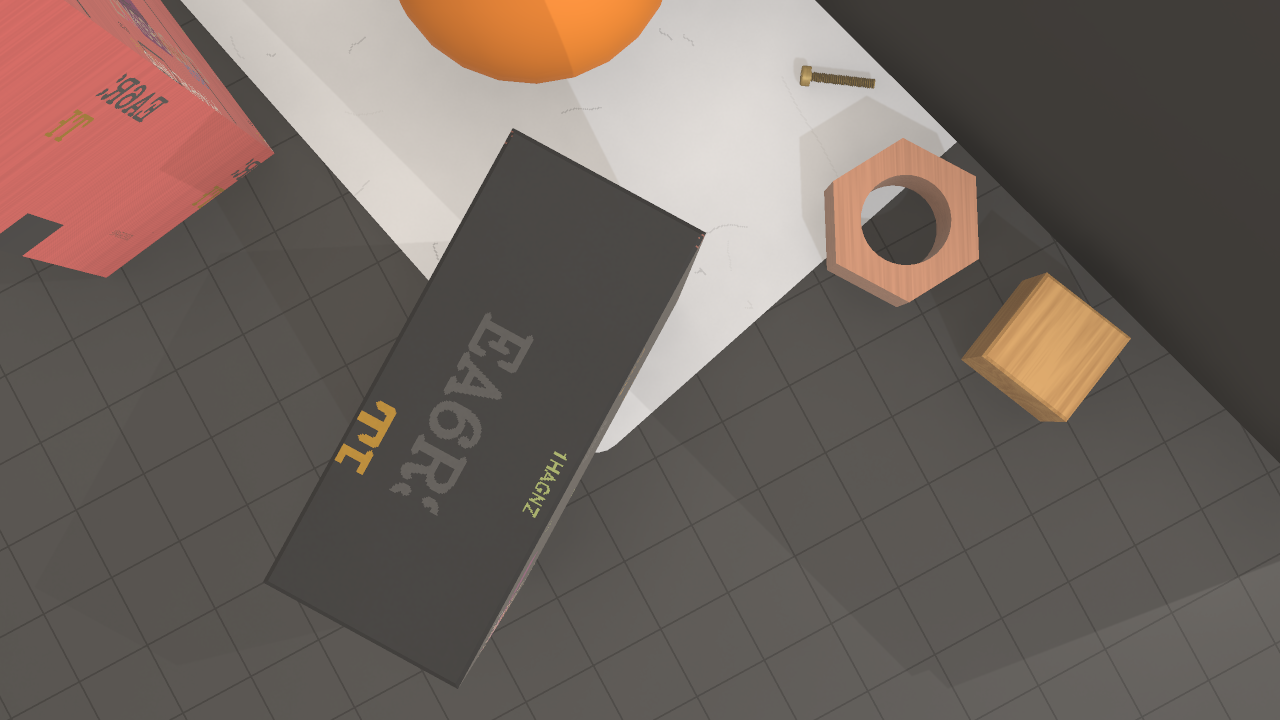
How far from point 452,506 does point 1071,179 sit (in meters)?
0.199

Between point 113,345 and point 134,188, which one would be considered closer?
point 134,188

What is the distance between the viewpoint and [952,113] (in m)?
0.429

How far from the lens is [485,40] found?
0.393 meters

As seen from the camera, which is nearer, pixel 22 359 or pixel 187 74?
pixel 187 74

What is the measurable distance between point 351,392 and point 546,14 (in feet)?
0.408

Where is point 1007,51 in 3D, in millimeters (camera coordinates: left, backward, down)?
(-84, -361, -70)

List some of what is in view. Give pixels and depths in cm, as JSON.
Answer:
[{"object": "nut", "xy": [946, 207], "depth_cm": 42.9}, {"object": "cube", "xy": [1046, 348], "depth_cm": 41.7}]

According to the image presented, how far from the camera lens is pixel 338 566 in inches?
10.74

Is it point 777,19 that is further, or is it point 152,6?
point 777,19

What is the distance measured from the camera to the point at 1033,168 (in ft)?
1.351

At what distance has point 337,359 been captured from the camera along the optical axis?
444mm

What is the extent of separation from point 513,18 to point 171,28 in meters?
0.100

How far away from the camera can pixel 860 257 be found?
0.425 meters

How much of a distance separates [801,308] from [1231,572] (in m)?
0.142

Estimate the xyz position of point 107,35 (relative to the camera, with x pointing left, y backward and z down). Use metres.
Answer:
(0.103, -0.305, -0.062)

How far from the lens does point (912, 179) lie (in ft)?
1.416

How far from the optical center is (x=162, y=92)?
34.9cm
